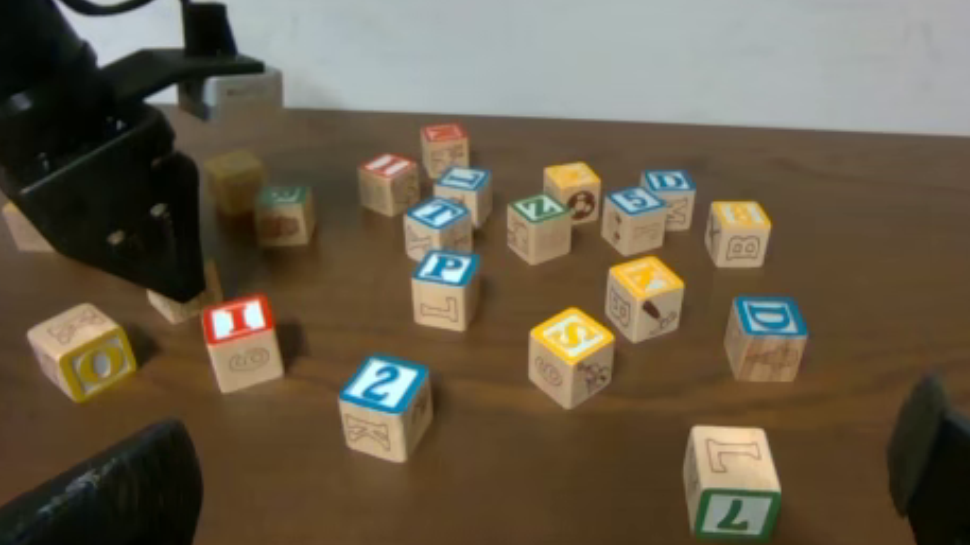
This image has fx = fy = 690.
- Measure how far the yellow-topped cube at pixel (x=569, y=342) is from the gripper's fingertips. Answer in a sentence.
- Right now, the yellow-topped cube at pixel (x=569, y=342) is 219mm from the gripper tips.
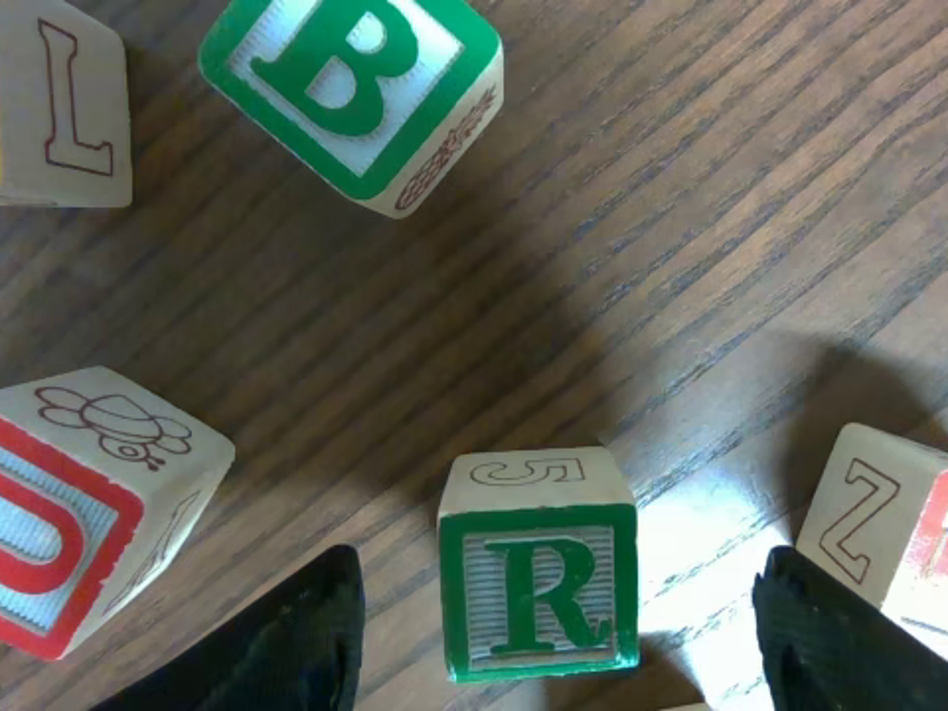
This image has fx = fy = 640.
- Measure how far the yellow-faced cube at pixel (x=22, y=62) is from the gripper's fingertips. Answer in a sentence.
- Right now, the yellow-faced cube at pixel (x=22, y=62) is 103mm from the gripper tips.
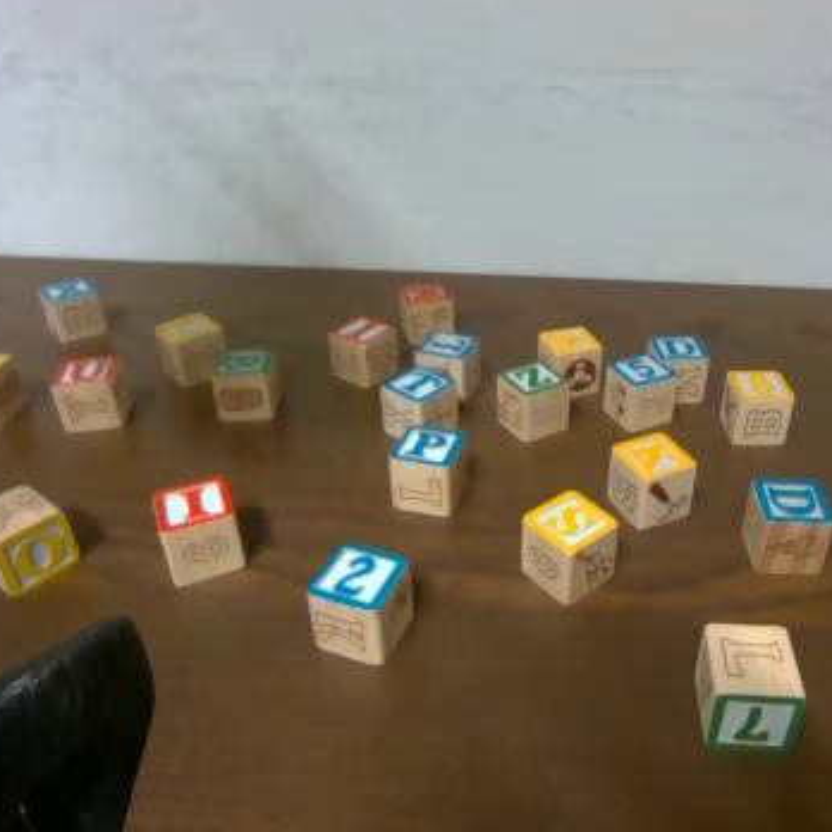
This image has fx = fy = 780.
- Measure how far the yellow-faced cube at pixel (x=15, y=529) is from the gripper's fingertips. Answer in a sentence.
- Right now, the yellow-faced cube at pixel (x=15, y=529) is 300mm from the gripper tips.
